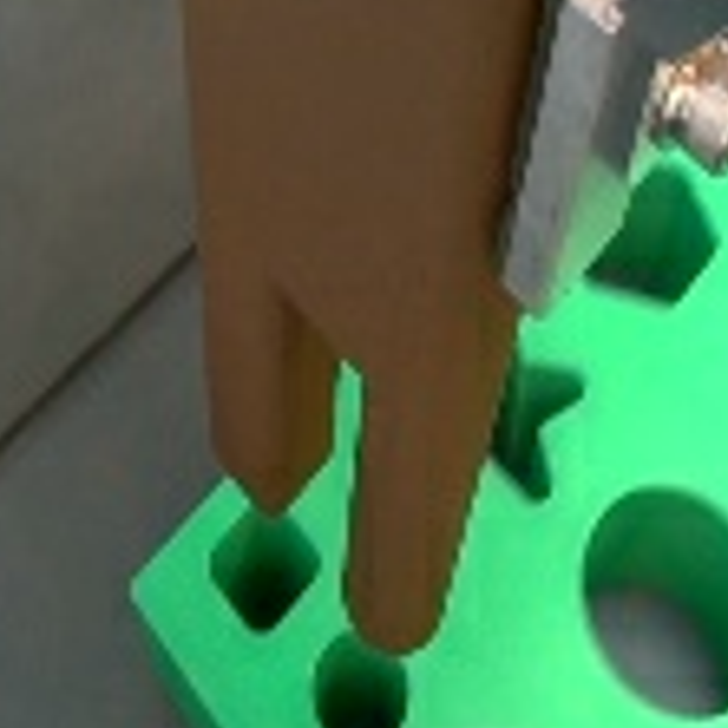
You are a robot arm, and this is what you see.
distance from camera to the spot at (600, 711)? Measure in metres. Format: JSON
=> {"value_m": 0.284}
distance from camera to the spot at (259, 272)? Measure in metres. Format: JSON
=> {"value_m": 0.190}
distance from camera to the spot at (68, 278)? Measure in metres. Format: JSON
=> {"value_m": 0.379}
